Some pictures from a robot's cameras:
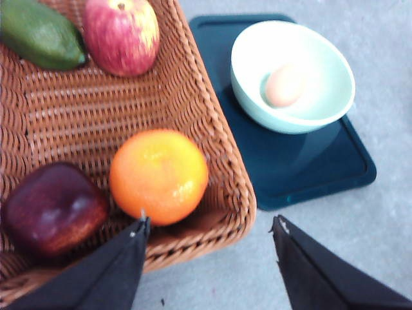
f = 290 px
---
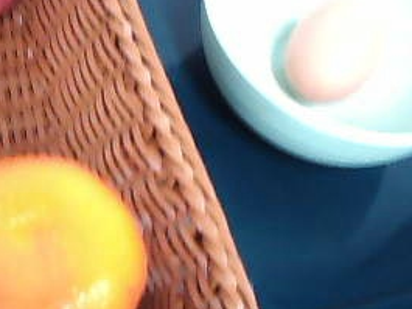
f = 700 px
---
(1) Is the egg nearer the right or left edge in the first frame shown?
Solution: right
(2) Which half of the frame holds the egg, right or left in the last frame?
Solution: right
